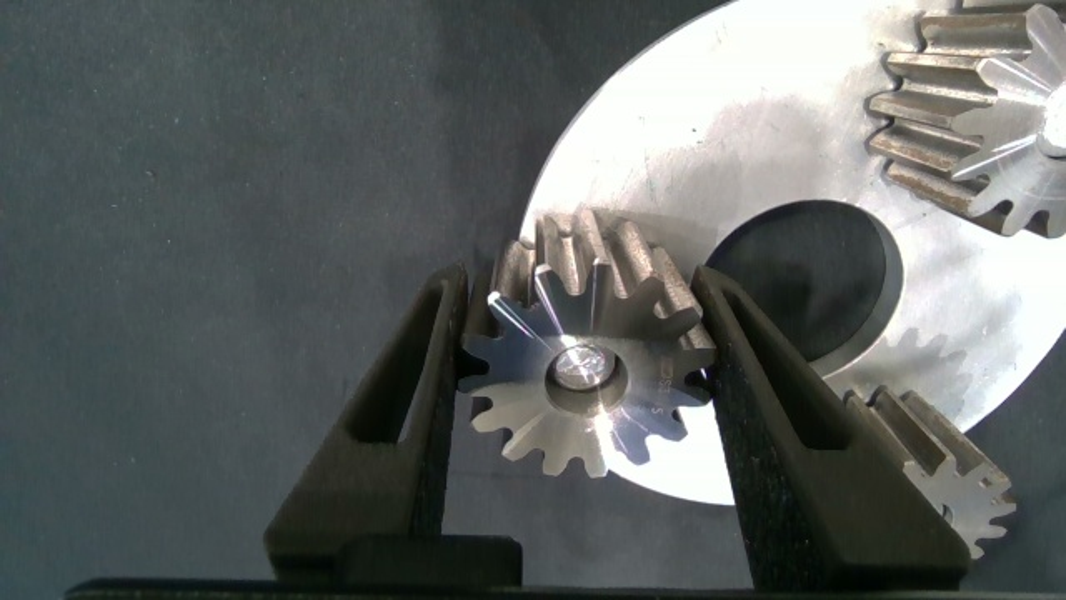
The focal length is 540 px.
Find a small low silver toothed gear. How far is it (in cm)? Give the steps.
Pixel: (597, 349)
Edges: (488, 302), (704, 403)
Span in the image = √((704 − 488)² + (403 − 302)²) = 238 px
Real span ≈ 4.8 cm
Distance from the camera = focal length × real span ÷ span in the image = 540 × 4.8 ÷ 238 = 10.9 cm
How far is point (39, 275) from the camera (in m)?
0.140
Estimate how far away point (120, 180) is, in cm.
12.8
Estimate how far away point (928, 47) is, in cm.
10.4
